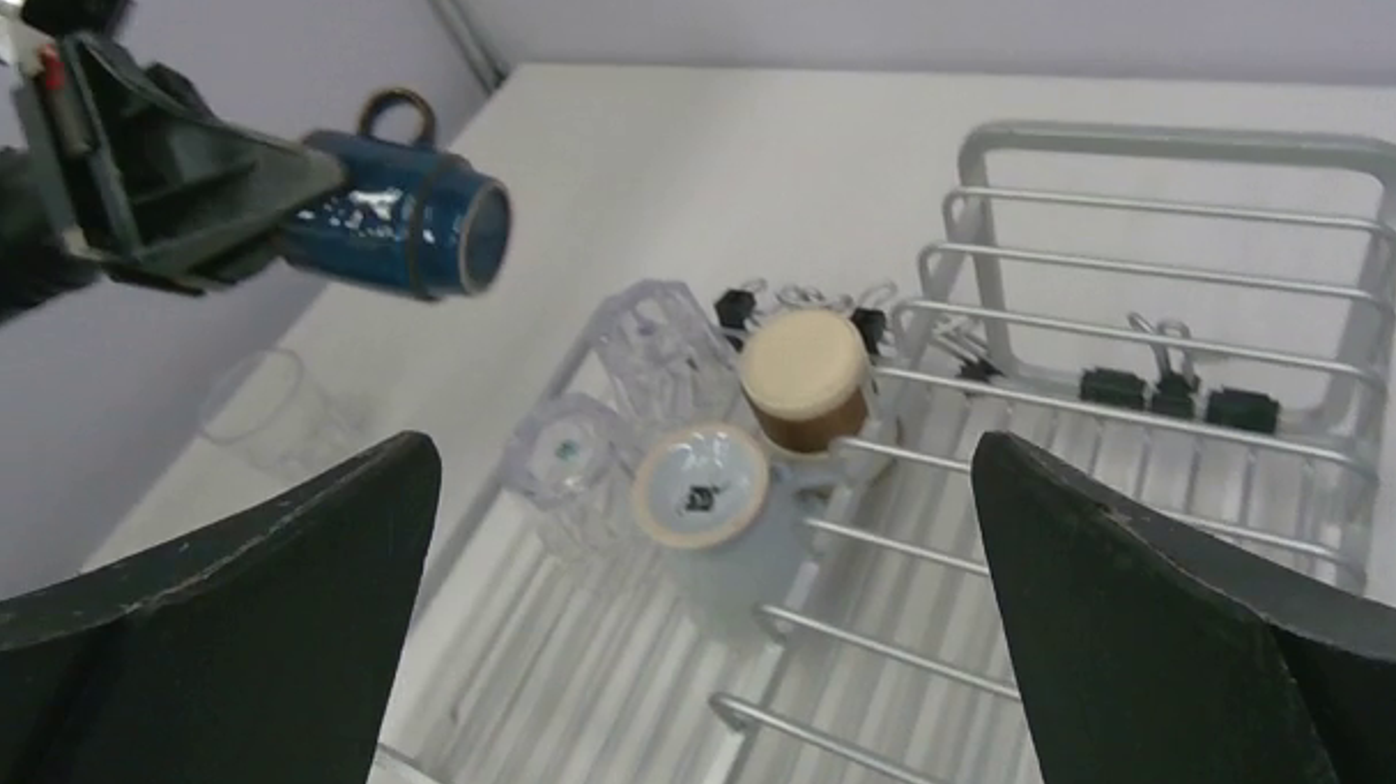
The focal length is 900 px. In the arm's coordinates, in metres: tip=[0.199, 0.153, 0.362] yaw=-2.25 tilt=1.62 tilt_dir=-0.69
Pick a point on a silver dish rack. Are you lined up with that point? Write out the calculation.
Silver dish rack: at (617, 743)
Going straight down, the gripper lands: below the image
Error right in the image ≈ -0.167 m
Error up in the image ≈ 0.081 m
Image right, in the arm's axes = (cos(yaw), sin(yaw)) = (cos(-2.25), sin(-2.25)) = (-0.628, -0.778)
Image up, in the arm's axes = (-sin(yaw), cos(yaw)) = (0.778, -0.628)
Move = error right * image right + error up * image up = -0.167 * (-0.628, -0.778) + 0.081 * (0.778, -0.628) = (0.168, 0.079) m
Goal = tip + move = (0.199, 0.153) + (0.168, 0.079) = (0.367, 0.232) m
Length of the move = sqrt(0.168^2 + 0.079^2) = 0.186 m
Lined up (within 0.02 m)? 0.186 >= 0.02, so no
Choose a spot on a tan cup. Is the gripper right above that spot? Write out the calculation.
Tan cup: at (806, 366)
Going straight down, the gripper lands: below the image
Error right in the image ≈ -0.023 m
Error up in the image ≈ 0.207 m
Image right, in the arm's axes = (cos(yaw), sin(yaw)) = (cos(-2.25), sin(-2.25)) = (-0.628, -0.778)
Image up, in the arm's axes = (-sin(yaw), cos(yaw)) = (0.778, -0.628)
Move = error right * image right + error up * image up = -0.023 * (-0.628, -0.778) + 0.207 * (0.778, -0.628) = (0.175, -0.112) m
Goal = tip + move = (0.199, 0.153) + (0.175, -0.112) = (0.374, 0.041) m
Length of the move = sqrt(0.175^2 + (-0.112)^2) = 0.208 m
Lined up (within 0.02 m)? 0.208 >= 0.02, so no
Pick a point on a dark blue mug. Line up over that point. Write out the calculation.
Dark blue mug: at (417, 226)
Going straight down, the gripper lands: below the image
Error right in the image ≈ -0.144 m
Error up in the image ≈ 0.183 m
Image right, in the arm's axes = (cos(yaw), sin(yaw)) = (cos(-2.25), sin(-2.25)) = (-0.628, -0.778)
Image up, in the arm's axes = (-sin(yaw), cos(yaw)) = (0.778, -0.628)
Move = error right * image right + error up * image up = -0.144 * (-0.628, -0.778) + 0.183 * (0.778, -0.628) = (0.233, -0.003) m
Goal = tip + move = (0.199, 0.153) + (0.233, -0.003) = (0.432, 0.150) m
Length of the move = sqrt(0.233^2 + (-0.003)^2) = 0.233 m
Lined up to begin with (within 0.02 m)? 0.233 >= 0.02, so no
